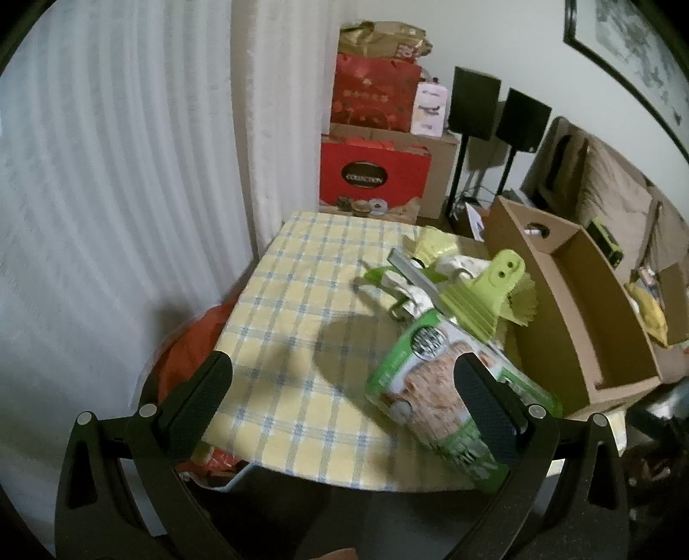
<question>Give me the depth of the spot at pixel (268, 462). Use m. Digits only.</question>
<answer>0.187</answer>
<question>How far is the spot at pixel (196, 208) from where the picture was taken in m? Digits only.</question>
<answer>0.350</answer>
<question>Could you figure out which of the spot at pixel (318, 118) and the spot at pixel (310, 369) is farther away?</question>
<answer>spot at pixel (318, 118)</answer>
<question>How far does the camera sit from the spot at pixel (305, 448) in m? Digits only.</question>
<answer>0.201</answer>
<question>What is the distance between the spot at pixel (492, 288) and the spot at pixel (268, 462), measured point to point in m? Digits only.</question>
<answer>0.272</answer>
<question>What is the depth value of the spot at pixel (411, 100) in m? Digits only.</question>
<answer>0.592</answer>
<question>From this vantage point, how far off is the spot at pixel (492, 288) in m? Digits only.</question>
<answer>0.239</answer>
